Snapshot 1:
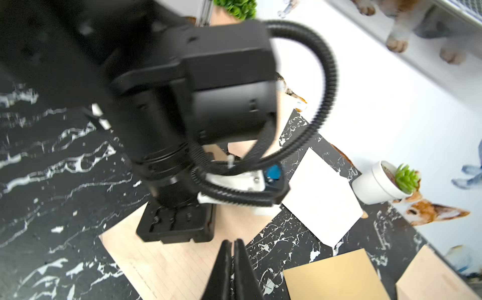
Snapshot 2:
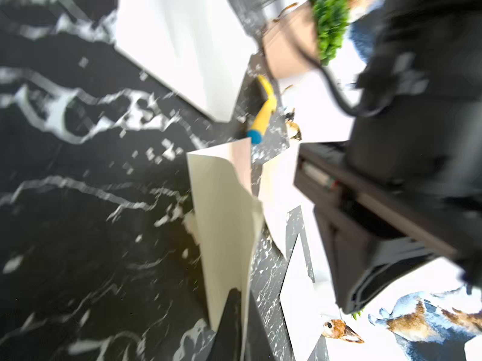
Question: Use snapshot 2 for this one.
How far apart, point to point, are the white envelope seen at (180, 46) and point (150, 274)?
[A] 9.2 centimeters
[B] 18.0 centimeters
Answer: B

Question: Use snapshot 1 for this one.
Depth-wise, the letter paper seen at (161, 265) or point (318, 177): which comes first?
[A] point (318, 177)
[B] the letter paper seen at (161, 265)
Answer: B

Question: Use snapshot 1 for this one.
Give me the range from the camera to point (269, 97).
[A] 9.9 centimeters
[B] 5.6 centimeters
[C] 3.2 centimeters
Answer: A

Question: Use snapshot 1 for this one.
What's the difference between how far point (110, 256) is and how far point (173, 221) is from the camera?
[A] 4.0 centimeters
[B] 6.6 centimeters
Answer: A

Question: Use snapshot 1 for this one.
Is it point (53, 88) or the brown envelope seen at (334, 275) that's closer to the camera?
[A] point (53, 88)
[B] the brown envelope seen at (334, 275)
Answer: A

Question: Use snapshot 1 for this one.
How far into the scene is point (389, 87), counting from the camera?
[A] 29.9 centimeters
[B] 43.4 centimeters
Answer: B

